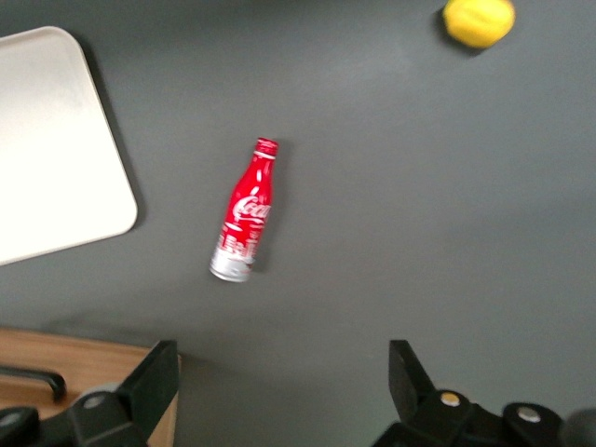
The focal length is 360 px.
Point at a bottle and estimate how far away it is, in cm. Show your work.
Position in the image: (249, 207)
Opposite edges: (226, 279), (269, 140)
Apparent size = sqrt((269 - 226)^2 + (279 - 140)^2) = 145 px
True size: about 18.4 cm
Depth = focal length * true size / apparent size = 360 * 18.4 / 145 = 45.7 cm
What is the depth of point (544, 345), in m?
0.530
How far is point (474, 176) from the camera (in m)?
0.481
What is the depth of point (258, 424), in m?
0.547
